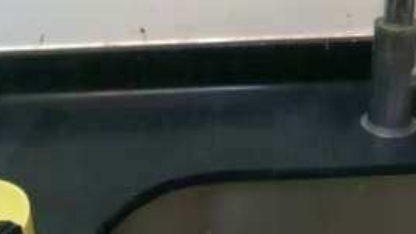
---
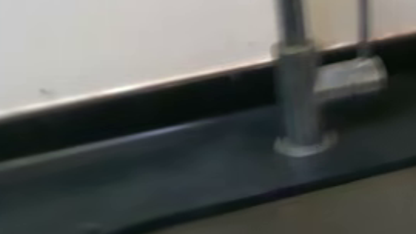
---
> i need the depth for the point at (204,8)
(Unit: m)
0.465
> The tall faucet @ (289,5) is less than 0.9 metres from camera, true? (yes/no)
yes
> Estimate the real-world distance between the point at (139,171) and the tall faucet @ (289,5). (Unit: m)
0.189
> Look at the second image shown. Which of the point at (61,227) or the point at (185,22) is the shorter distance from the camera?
point at (61,227)
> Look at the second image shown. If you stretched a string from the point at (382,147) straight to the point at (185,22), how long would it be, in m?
0.210
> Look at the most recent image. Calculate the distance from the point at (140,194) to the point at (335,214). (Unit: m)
0.152
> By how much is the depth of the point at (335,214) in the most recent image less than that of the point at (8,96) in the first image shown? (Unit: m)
0.153
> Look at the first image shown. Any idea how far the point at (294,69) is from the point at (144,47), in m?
0.144
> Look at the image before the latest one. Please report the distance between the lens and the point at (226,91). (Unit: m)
0.483
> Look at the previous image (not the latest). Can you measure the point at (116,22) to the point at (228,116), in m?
0.144
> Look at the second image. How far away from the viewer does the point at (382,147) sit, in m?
0.395
